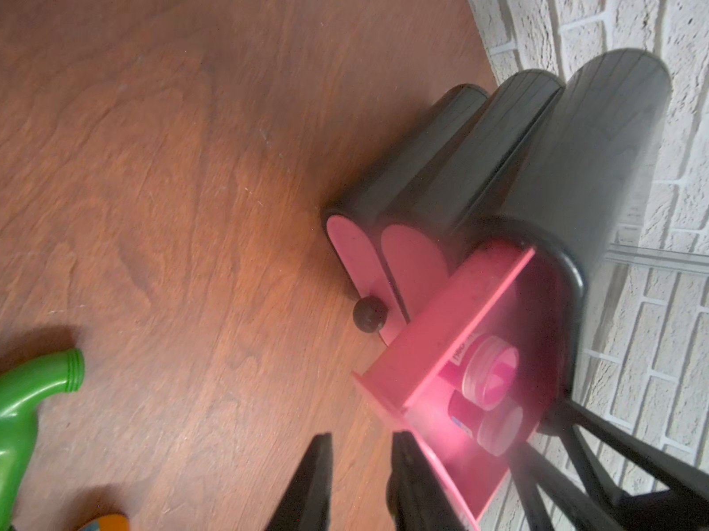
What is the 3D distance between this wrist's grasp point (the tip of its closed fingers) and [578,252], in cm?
11.4

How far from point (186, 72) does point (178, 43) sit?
13 mm

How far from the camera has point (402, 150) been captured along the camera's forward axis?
238mm

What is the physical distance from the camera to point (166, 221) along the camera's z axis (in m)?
0.179

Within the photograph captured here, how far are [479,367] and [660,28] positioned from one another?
424mm

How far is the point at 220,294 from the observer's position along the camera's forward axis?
8.19 inches

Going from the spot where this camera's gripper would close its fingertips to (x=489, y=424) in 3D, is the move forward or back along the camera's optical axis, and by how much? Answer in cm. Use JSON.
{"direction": "forward", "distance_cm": 7.7}

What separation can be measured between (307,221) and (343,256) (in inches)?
1.63

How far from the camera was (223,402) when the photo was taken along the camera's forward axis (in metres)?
0.224

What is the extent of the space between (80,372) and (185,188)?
103 millimetres

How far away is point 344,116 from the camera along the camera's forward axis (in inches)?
9.74

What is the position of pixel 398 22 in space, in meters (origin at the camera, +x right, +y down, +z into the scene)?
(0.040, -0.203, 0.268)

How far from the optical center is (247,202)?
208 mm

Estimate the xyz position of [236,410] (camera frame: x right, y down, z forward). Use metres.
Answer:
(-0.091, 0.105, 0.233)

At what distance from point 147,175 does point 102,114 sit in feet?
0.099

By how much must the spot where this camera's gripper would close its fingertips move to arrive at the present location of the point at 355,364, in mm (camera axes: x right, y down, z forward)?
(-3, 47, 220)

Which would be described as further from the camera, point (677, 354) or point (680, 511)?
point (677, 354)

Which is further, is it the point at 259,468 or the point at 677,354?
the point at 677,354

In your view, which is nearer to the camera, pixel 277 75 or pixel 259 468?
pixel 277 75

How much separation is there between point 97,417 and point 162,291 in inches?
2.90

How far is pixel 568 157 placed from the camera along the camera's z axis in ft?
0.492

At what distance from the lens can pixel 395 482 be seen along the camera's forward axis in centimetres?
8.6

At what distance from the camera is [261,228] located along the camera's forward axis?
0.716 feet

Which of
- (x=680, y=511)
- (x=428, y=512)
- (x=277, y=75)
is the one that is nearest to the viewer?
(x=428, y=512)

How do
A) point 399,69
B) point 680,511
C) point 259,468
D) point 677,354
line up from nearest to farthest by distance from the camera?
point 680,511 → point 259,468 → point 399,69 → point 677,354

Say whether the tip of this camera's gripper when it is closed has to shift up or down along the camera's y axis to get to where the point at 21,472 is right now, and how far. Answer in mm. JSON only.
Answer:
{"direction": "down", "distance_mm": 38}

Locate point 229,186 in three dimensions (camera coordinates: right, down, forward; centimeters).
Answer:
(-8.1, -4.8, 19.9)
